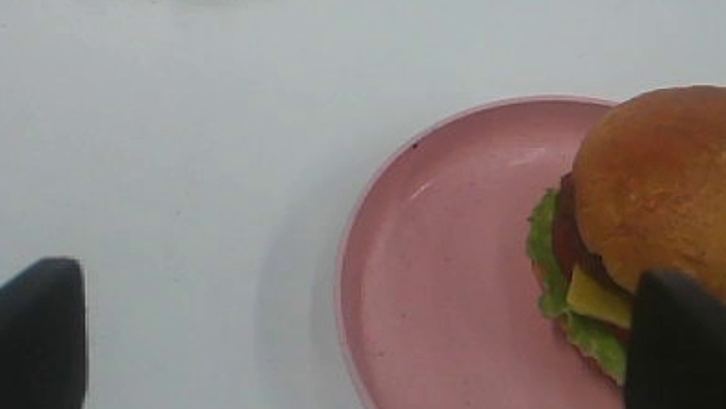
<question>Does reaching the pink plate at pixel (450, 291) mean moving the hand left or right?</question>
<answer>right</answer>
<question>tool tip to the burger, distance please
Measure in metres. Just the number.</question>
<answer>0.221</answer>
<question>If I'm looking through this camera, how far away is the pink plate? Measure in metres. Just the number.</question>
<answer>0.383</answer>
